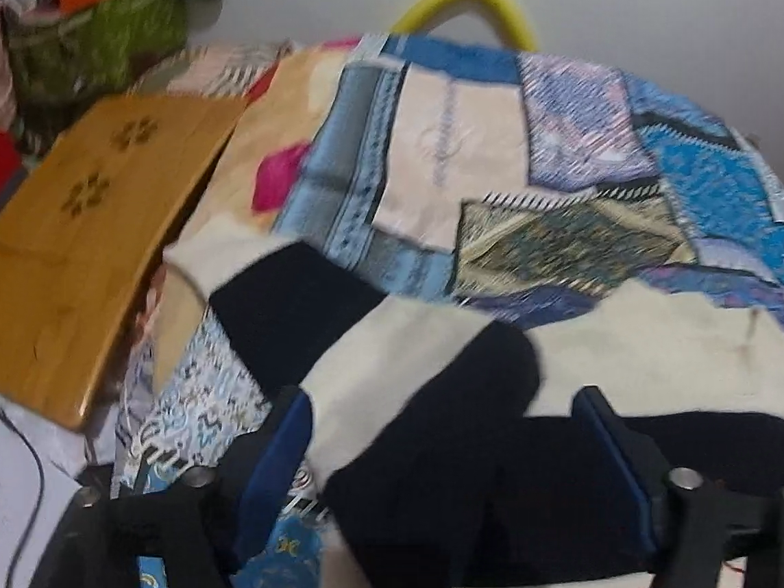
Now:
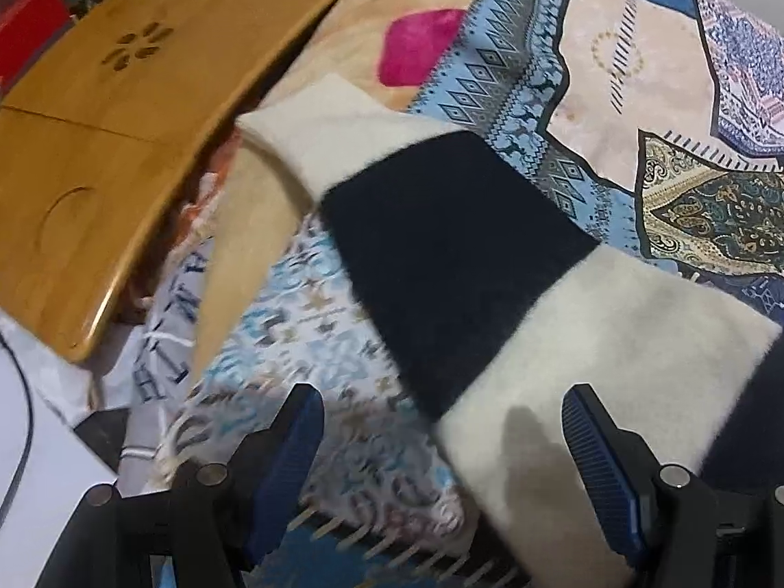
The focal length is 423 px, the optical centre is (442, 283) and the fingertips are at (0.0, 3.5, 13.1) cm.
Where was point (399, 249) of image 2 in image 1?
[254, 320]
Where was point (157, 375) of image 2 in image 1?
[131, 430]
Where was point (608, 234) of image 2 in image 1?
[422, 288]
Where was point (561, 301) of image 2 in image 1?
[355, 336]
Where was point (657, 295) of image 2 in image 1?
[416, 320]
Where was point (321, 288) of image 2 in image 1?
[214, 348]
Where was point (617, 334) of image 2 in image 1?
[384, 347]
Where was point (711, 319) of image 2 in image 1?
[443, 326]
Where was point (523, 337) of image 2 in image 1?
[328, 359]
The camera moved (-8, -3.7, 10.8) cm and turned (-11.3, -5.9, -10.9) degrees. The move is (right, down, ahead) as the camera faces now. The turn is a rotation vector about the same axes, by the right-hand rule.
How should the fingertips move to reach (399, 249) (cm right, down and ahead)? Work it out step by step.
Match in image 1: (254, 320)
Lens distortion: too large to triangulate
Estimated depth: about 16.5 cm
Right of the camera = (x - centre x) * depth / focal length = (399 - 442) * 16.5 / 423 = -1.7 cm
Down from the camera = (y - centre y) * depth / focal length = (249 - 283) * 16.5 / 423 = -1.3 cm
Offset = (right, down, depth) - fingertips = (-1.7, -1.3, 16.5) - (0.0, 3.5, 13.1) = (-1.7, -4.8, 3.4) cm
Between the fingers? no
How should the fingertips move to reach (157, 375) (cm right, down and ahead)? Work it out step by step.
Match in image 1: (131, 430)
Lens distortion: too large to triangulate
Estimated depth: about 20.4 cm
Right of the camera: about -16.8 cm
Down from the camera: about 5.4 cm
Offset = (right, down, depth) - fingertips = (-16.8, 5.4, 20.4) - (0.0, 3.5, 13.1) = (-16.8, 1.9, 7.3) cm
Between the fingers? no
